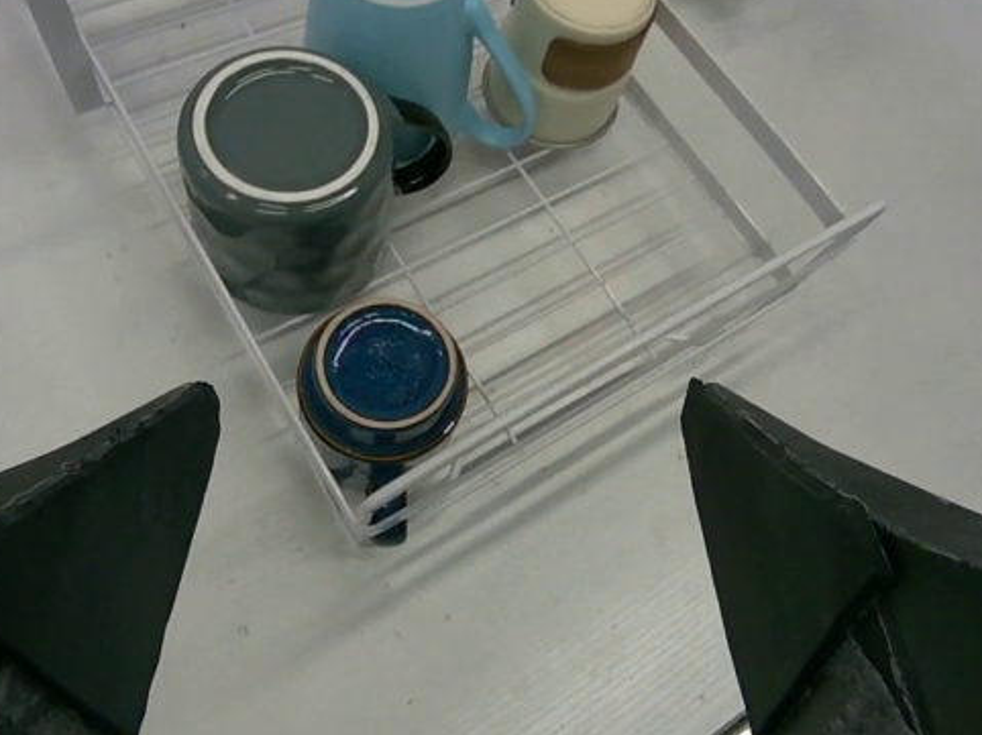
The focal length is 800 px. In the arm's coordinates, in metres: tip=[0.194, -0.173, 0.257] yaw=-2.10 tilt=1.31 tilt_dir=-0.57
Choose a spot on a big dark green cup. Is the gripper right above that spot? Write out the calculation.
Big dark green cup: at (296, 155)
Spot straight below the gripper: (380, 595)
Gap right in the image ~ -0.047 m
Gap up in the image ~ 0.142 m
Image right, in the arm's axes = (cos(yaw), sin(yaw)) = (cos(-2.10), sin(-2.10)) = (-0.505, -0.863)
Image up, in the arm's axes = (-sin(yaw), cos(yaw)) = (0.863, -0.505)
Move = gap right * image right + gap up * image up = -0.047 * (-0.505, -0.863) + 0.142 * (0.863, -0.505) = (0.146, -0.031) m
Target = tip + move = (0.194, -0.173) + (0.146, -0.031) = (0.340, -0.204) m
Length of the move = sqrt(0.146**2 + (-0.031)**2) = 0.149 m
Lined up (within 0.02 m)? 0.149 >= 0.02, so no
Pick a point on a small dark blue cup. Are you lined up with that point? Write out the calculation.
Small dark blue cup: at (382, 369)
Spot straight below the gripper: (380, 595)
Gap right in the image ~ -0.009 m
Gap up in the image ~ 0.062 m
Image right, in the arm's axes = (cos(yaw), sin(yaw)) = (cos(-2.10), sin(-2.10)) = (-0.505, -0.863)
Image up, in the arm's axes = (-sin(yaw), cos(yaw)) = (0.863, -0.505)
Move = gap right * image right + gap up * image up = -0.009 * (-0.505, -0.863) + 0.062 * (0.863, -0.505) = (0.058, -0.024) m
Target = tip + move = (0.194, -0.173) + (0.058, -0.024) = (0.252, -0.197) m
Length of the move = sqrt(0.058**2 + (-0.024)**2) = 0.063 m
Lined up (within 0.02 m)? 0.063 >= 0.02, so no
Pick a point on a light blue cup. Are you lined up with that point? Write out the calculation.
Light blue cup: at (396, 11)
Spot straight below the gripper: (380, 595)
Gap right in the image ~ -0.014 m (measured in the arm's xy plane; from this camera angle, the point appears right of the landing spot)
Gap up in the image ~ 0.204 m
Image right, in the arm's axes = (cos(yaw), sin(yaw)) = (cos(-2.10), sin(-2.10)) = (-0.505, -0.863)
Image up, in the arm's axes = (-sin(yaw), cos(yaw)) = (0.863, -0.505)
Move = gap right * image right + gap up * image up = -0.014 * (-0.505, -0.863) + 0.204 * (0.863, -0.505) = (0.183, -0.091) m
Target = tip + move = (0.194, -0.173) + (0.183, -0.091) = (0.377, -0.264) m
Length of the move = sqrt(0.183**2 + (-0.091)**2) = 0.204 m
Lined up (within 0.02 m)? 0.204 >= 0.02, so no
